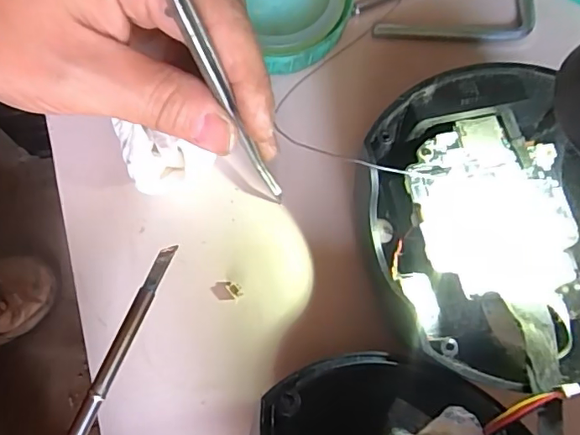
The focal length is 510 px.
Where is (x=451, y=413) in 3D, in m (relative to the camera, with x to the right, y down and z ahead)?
(0.048, 0.060, 0.163)

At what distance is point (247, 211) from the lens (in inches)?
8.48

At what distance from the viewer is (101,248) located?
20.5cm

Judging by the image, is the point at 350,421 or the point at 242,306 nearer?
the point at 350,421

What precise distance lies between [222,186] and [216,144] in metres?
0.04

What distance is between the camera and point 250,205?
21.7 cm

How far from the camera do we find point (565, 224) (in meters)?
0.19

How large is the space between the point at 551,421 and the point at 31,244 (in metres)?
0.64

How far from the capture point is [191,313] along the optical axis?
0.20m

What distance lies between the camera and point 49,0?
0.15 m

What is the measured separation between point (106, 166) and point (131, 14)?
7.2 cm

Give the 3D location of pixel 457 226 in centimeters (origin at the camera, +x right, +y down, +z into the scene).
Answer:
(5.8, 0.3, 19.1)

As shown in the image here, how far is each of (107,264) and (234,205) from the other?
0.06 meters

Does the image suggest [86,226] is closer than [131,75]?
No

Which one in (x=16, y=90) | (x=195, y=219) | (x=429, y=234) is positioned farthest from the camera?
(x=195, y=219)

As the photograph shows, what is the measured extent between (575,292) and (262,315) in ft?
0.38

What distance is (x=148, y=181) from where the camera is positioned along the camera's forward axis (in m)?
0.20

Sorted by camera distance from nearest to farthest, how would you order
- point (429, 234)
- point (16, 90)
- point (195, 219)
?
point (16, 90) → point (429, 234) → point (195, 219)

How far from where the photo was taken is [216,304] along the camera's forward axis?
20.4cm

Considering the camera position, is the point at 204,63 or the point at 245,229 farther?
the point at 245,229

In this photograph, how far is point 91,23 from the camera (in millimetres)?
159

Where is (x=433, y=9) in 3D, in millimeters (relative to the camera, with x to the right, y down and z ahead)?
(65, -97, 255)

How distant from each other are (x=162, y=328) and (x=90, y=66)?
4.07 inches
